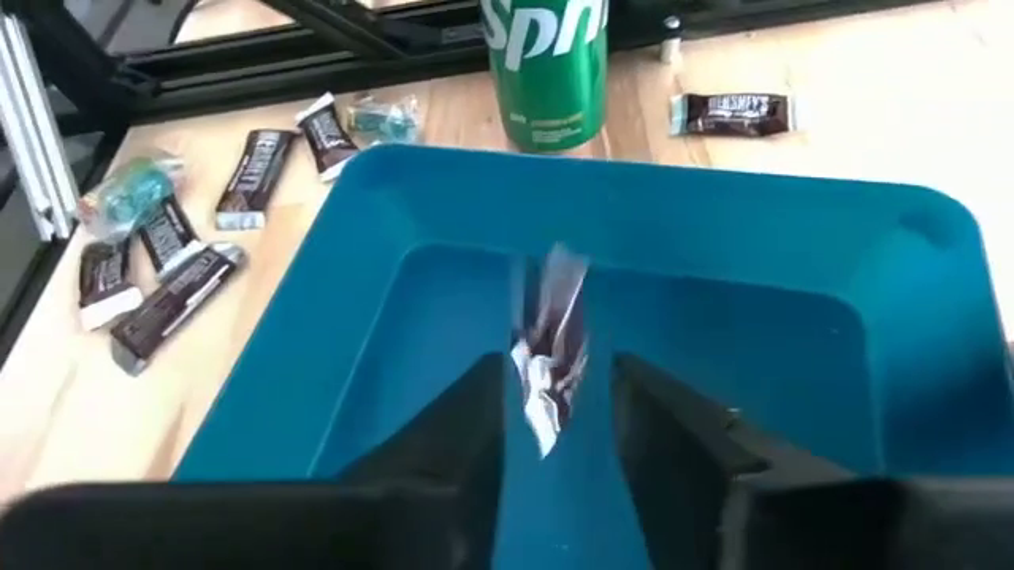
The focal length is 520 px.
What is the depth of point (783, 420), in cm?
21.5
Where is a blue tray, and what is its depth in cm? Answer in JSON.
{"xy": [794, 287], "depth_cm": 24.1}
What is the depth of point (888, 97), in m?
0.305
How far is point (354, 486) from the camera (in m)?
0.035
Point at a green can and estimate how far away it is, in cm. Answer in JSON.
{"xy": [544, 32], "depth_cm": 24.2}
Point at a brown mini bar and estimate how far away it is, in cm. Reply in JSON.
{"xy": [170, 306], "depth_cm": 28.8}
